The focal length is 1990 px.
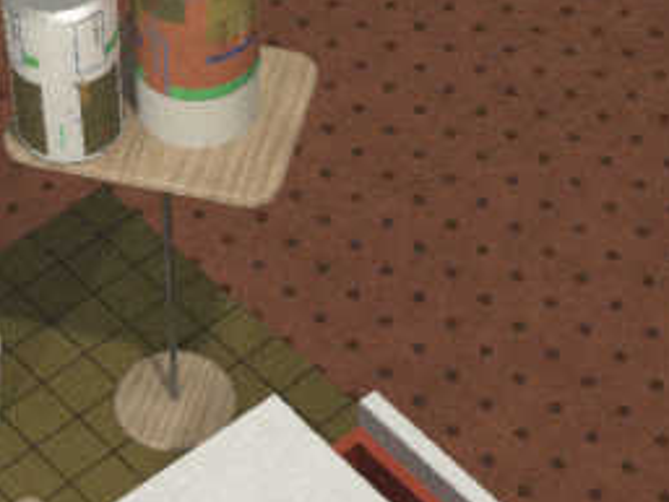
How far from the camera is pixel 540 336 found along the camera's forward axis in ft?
8.466

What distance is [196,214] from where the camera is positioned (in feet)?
8.843

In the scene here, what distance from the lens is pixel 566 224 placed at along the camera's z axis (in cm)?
270.6

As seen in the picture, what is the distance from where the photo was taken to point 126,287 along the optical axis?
1.548 m

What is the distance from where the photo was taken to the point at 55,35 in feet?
3.659

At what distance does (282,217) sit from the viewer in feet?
8.850

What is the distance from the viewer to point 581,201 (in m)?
2.734

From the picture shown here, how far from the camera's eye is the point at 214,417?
1461mm

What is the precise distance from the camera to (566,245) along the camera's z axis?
268.2 cm
